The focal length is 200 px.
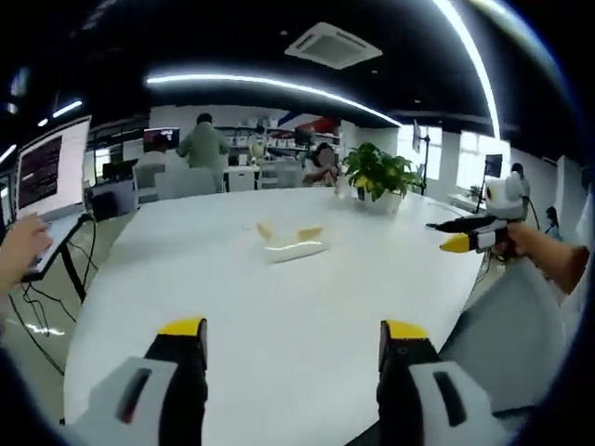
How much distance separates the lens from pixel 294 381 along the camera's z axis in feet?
0.587

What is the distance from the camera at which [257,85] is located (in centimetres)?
398.8

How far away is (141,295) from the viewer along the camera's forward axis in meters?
0.275

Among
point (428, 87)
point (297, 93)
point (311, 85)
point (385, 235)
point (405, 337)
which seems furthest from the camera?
point (297, 93)

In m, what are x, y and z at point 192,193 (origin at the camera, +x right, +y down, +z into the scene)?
(-0.743, -0.273, 1.292)

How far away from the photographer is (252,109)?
5119 millimetres

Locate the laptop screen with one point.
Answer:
(51,167)

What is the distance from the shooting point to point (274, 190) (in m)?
1.251

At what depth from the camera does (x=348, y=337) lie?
0.242 m

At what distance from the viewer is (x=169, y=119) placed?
400.2cm

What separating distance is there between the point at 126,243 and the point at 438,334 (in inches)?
31.56

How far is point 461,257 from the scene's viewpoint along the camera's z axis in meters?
0.464

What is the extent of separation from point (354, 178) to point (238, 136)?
5285 mm

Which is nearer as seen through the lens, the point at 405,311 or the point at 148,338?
the point at 148,338

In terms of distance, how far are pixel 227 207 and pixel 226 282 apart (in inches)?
21.66

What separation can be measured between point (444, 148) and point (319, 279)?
19.349 ft

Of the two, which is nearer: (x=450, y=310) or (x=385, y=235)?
(x=450, y=310)

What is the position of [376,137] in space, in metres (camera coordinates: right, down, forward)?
(2.929, -3.273, 5.910)
